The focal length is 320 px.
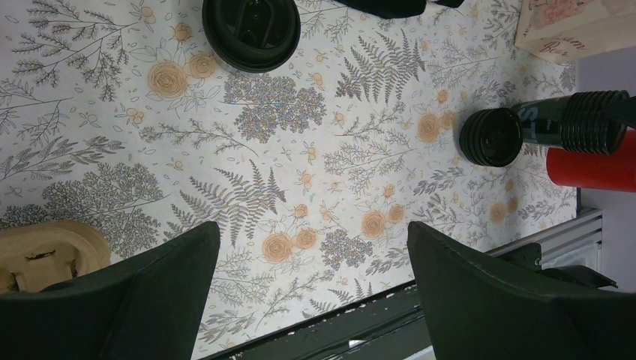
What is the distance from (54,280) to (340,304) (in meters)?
0.340

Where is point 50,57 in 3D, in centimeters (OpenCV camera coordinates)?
(-26.4, -12.4, 31.3)

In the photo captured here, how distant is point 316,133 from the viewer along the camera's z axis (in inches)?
16.88

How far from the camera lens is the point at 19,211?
31.6 cm

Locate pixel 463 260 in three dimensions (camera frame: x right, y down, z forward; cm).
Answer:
(4.3, 2.3, 9.5)

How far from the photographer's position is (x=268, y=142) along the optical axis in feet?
1.328

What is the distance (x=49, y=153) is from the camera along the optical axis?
0.320m

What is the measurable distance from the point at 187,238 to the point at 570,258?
822 millimetres

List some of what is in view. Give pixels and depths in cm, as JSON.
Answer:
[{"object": "brown pulp carrier", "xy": [46, 251], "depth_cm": 29.2}]

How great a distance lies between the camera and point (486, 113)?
48.5 cm

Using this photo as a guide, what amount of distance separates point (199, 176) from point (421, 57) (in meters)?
0.358

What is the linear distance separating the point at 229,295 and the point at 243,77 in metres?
0.269

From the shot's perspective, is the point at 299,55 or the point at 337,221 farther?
the point at 337,221

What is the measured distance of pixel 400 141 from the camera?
1.578ft

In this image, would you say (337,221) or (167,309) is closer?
(167,309)

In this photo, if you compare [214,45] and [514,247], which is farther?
[514,247]

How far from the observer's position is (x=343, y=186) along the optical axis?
1.484 ft

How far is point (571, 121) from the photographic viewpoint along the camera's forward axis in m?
0.455
